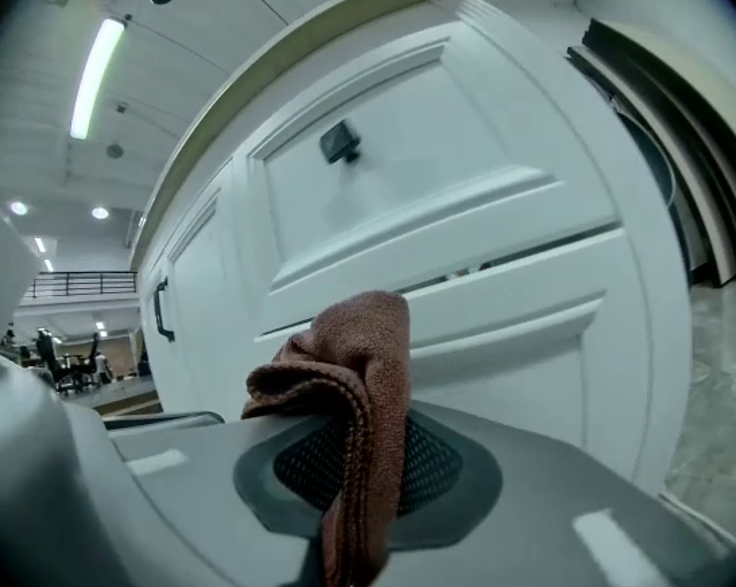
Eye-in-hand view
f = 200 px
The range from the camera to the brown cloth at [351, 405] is 7 cm.
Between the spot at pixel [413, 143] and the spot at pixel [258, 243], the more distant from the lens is the spot at pixel [258, 243].
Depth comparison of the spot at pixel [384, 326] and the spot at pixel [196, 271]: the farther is the spot at pixel [196, 271].
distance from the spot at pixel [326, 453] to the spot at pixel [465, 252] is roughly 12 cm
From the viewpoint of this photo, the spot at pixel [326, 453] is 7 cm away.
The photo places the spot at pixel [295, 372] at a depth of 7 cm.
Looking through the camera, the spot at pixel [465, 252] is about 11 cm away.
